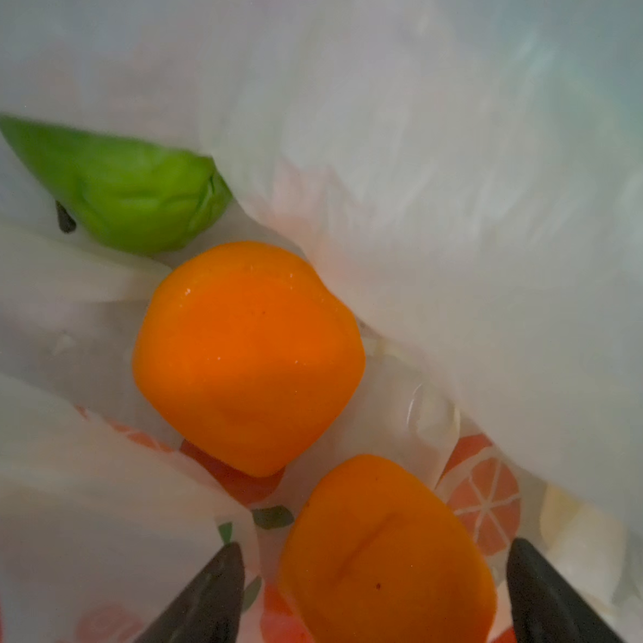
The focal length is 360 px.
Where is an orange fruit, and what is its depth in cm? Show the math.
Location: (250, 351)
Endpoints: (169, 274), (324, 429)
Size in the image = √((324 - 169)² + (429 - 274)²) = 219 px
Actual size ≈ 6.8 cm
Distance = focal length × actual size / size in the image = 360 × 6.8 / 219 = 11.2 cm
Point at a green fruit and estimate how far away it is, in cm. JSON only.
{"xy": [144, 195], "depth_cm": 10.6}
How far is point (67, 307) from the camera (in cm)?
14.3
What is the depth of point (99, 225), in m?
0.114
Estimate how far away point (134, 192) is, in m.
0.105
